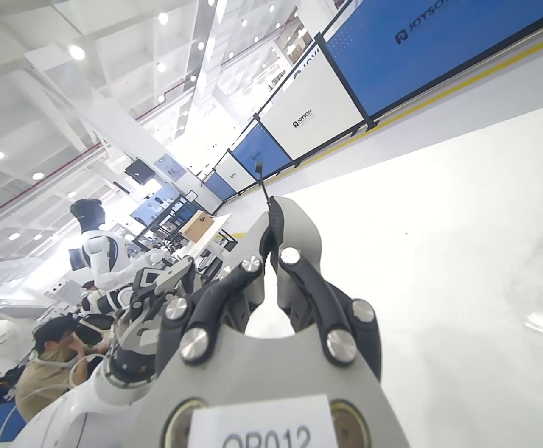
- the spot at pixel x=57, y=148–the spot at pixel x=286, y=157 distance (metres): 6.27
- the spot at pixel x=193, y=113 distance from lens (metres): 6.43
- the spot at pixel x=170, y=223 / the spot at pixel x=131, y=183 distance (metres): 2.73
